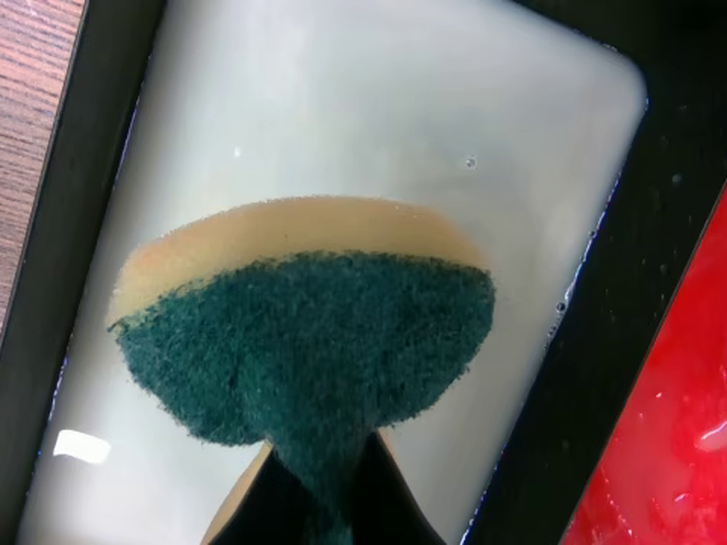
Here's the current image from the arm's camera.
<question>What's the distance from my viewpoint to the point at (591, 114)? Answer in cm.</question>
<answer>Somewhere near 18.5 centimeters.</answer>
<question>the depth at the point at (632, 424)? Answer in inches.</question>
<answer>About 8.6 inches from the camera.</answer>
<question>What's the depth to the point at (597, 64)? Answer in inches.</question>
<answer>Estimated at 7.2 inches.</answer>
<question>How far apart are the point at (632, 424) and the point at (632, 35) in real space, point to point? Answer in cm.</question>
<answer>It comes to 15.6 centimeters.</answer>
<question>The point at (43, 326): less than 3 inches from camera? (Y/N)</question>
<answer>N</answer>
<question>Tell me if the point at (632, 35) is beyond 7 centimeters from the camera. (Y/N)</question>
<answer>Y</answer>
